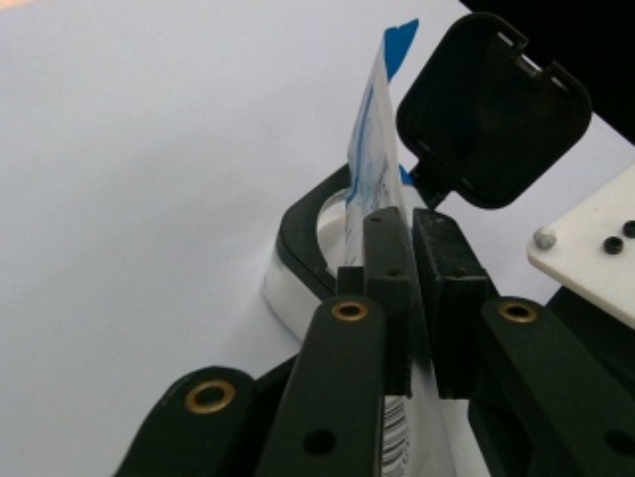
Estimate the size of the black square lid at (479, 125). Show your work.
Real span ≈ 8.0 cm
Opposite edges: (423, 195), (531, 63)
Apparent span = √((531 − 423)² + (195 − 63)²) = 171 px
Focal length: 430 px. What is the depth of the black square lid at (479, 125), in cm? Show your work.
Distance = focal length × real span / apparent span = 430 × 8.0 / 171 = 20.1 cm
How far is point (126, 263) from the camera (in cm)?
24.1
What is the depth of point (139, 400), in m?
0.212
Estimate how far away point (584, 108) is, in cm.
17.5
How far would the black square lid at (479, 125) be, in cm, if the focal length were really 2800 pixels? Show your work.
Distance = focal length × real span / apparent span = 2800 × 8.0 / 171 = 131.0 cm
